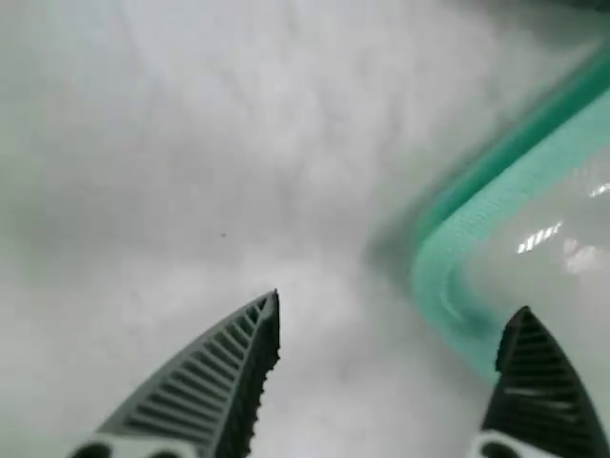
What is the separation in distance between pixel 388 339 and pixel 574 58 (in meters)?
0.100

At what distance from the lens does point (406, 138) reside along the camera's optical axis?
0.124 meters

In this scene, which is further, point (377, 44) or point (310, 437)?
point (310, 437)

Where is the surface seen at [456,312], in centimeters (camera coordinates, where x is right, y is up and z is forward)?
(4.7, -2.6, 13.5)

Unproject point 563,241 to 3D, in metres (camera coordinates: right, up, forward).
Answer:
(0.082, -0.004, 0.137)

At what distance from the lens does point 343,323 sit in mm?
146

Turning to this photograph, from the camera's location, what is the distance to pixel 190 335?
5.73 inches

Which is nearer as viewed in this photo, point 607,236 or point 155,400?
point 155,400

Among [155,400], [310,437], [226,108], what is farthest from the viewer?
[310,437]

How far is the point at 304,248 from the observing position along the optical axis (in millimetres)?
135

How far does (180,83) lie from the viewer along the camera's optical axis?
4.58 inches

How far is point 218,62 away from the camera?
0.377 feet

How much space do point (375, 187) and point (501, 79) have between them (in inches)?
1.77

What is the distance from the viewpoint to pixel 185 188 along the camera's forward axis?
0.416 feet

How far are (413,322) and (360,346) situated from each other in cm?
2.0

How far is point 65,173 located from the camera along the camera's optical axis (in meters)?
0.124

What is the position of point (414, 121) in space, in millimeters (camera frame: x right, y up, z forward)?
(31, 30, 122)

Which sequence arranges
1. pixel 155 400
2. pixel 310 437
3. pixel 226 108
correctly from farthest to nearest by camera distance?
1. pixel 310 437
2. pixel 226 108
3. pixel 155 400

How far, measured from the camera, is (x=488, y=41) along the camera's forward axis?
0.379ft

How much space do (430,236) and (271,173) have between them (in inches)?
1.97

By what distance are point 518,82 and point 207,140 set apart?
3.47 inches

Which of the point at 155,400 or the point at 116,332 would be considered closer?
the point at 155,400

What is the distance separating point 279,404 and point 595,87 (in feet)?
0.460
